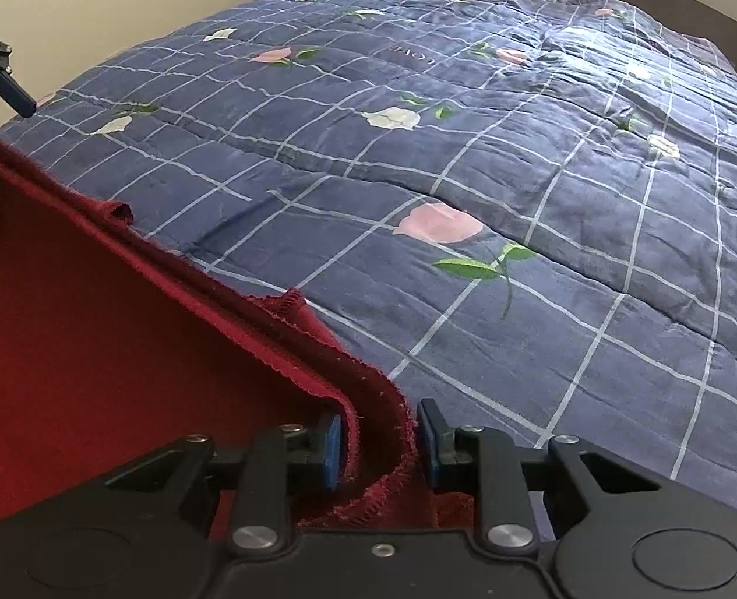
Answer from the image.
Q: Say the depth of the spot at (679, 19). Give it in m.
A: Approx. 0.999 m.
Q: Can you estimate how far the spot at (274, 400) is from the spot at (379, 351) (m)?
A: Approx. 0.062 m.
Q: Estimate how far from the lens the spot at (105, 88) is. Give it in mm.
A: Approx. 443 mm.
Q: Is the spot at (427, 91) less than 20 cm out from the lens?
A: No.
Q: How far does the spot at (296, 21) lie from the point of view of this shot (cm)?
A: Approx. 55.9 cm.
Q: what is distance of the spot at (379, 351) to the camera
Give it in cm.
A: Approx. 19.6 cm.
